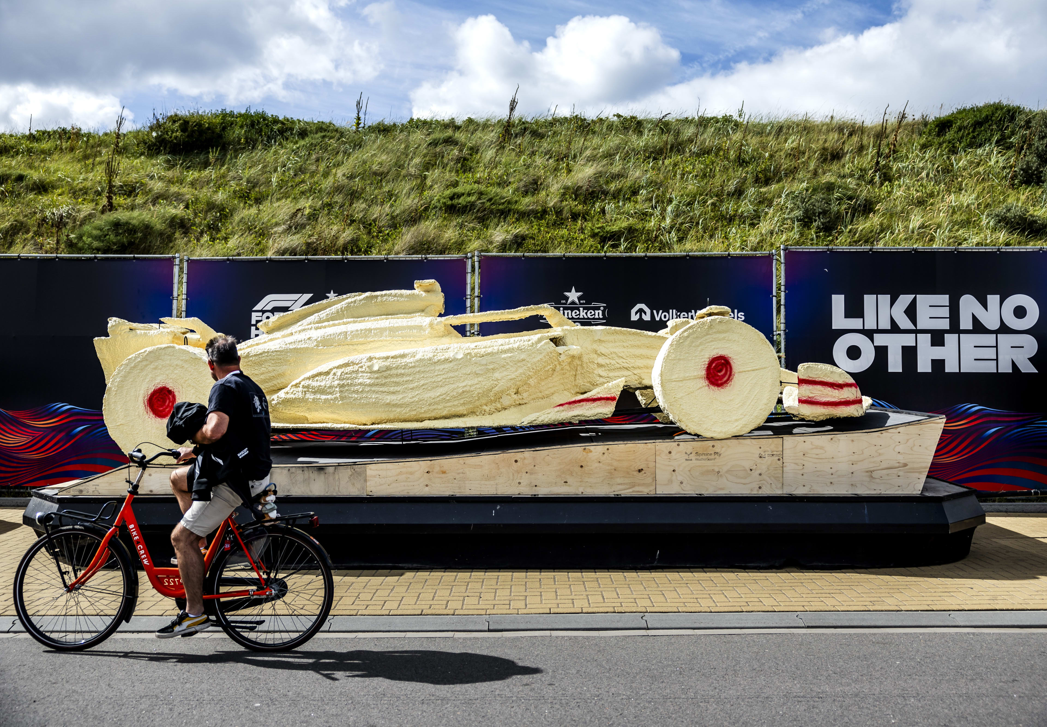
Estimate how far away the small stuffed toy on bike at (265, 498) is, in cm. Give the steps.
Opposite edges: (264, 478), (271, 519)
True span ≈ 20.6 cm
Span in the image = √((271 - 264)² + (519 - 478)²) = 42 px
Focal length ≈ 710 px
Depth = focal length × true span / span in the image = 710 × 20.6 / 42 = 348.2 cm
